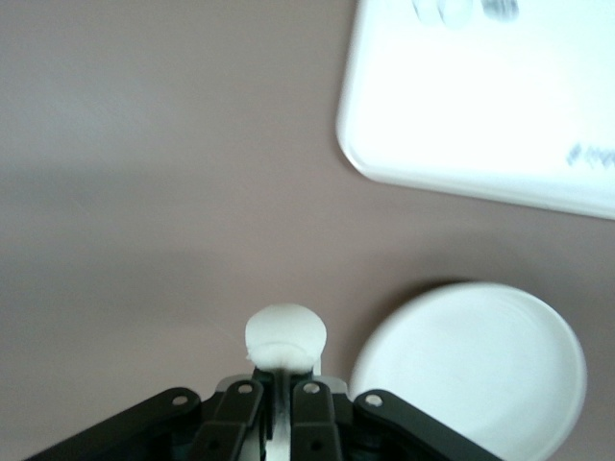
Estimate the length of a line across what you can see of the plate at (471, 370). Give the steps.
Actual size ≈ 20.0 cm
Opposite edges: (383, 322), (583, 404)
Size in pixels = √((583 − 383)² + (404 − 322)²) = 216 px
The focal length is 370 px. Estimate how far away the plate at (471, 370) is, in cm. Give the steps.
Distance = focal length × actual size ÷ size in pixels = 370 × 20.0 ÷ 216 = 34.3 cm
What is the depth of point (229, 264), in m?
0.31
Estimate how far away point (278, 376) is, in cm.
13.5
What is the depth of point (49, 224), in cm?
29.4
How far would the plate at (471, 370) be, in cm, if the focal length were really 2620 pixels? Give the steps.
Distance = focal length × actual size ÷ size in pixels = 2620 × 20.0 ÷ 216 = 242.6 cm
